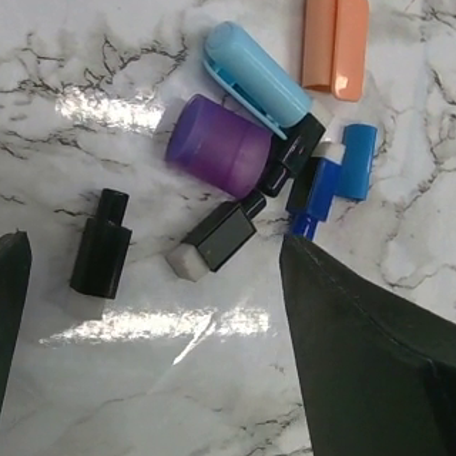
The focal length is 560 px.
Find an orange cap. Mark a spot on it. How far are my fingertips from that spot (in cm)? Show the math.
Where the fingertips would meet: at (155, 249), depth ≈ 14.9 cm
Orange cap: at (335, 7), depth ≈ 20.6 cm
Forward = object depth - fingertip depth = 20.6 - 14.9 = 5.7 cm
Right of the fingertips ≈ 6.4 cm
Down from the fingertips ≈ -8.2 cm
Distance = √(forward² + right² + down²) = √(5.7² + 6.4² + (-8.2)²) = 11.9 cm
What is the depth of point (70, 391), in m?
0.181
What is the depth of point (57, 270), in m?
0.178
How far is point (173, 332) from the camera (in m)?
0.197
